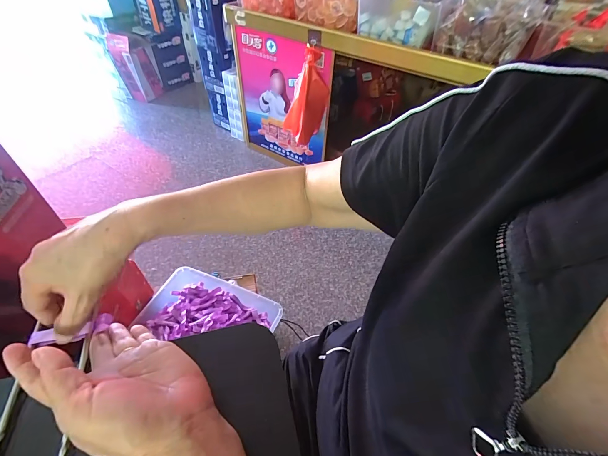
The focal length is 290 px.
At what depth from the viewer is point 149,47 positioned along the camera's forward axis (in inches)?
90.05

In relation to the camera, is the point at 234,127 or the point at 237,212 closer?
the point at 237,212

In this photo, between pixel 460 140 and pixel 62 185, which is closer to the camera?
pixel 460 140

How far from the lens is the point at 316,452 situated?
37.2 centimetres

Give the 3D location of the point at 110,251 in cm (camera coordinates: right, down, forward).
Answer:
(-16.4, 2.0, 24.9)

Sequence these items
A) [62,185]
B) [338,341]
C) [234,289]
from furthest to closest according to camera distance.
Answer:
[62,185]
[234,289]
[338,341]

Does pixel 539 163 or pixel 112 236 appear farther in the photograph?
pixel 112 236

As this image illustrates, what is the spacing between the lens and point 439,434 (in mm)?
204

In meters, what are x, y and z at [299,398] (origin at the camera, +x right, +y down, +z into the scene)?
(-0.006, 0.246, 0.423)

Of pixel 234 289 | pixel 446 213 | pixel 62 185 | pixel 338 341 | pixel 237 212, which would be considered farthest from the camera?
pixel 62 185

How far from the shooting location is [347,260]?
1314 millimetres

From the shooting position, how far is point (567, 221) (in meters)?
0.144

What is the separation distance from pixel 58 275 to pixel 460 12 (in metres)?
1.301

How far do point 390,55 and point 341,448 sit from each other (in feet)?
4.157

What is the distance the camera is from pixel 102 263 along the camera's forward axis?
9.76 inches

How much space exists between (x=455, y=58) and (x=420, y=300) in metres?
1.154

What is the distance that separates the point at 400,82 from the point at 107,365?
7.856 feet

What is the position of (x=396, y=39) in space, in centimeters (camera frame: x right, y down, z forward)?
(36.3, -74.0, 115.3)

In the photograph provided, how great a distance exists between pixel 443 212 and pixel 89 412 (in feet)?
0.847

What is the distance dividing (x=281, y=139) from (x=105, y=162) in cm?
109.7

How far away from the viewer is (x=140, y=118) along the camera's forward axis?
2.219m

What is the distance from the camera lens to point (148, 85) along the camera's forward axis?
2388 millimetres

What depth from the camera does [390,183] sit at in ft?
0.854
